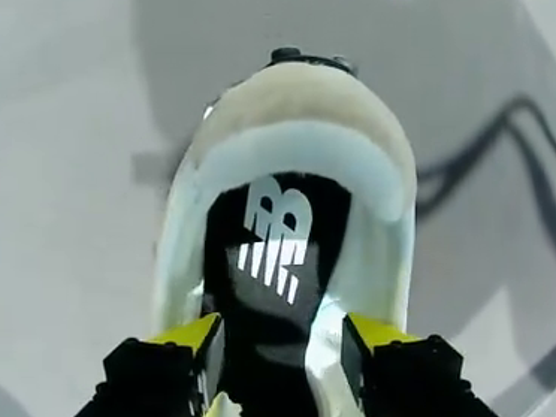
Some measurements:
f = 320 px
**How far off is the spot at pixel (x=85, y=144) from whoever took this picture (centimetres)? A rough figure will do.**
~16 centimetres

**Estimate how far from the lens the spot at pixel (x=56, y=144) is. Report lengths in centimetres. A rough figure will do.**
~16 centimetres

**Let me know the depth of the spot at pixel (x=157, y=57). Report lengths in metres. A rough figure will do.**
~0.15 metres

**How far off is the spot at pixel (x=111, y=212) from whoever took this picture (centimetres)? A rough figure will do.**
~17 centimetres

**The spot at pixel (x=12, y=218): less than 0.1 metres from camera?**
no

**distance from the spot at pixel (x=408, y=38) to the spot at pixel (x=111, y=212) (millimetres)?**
~203 millimetres

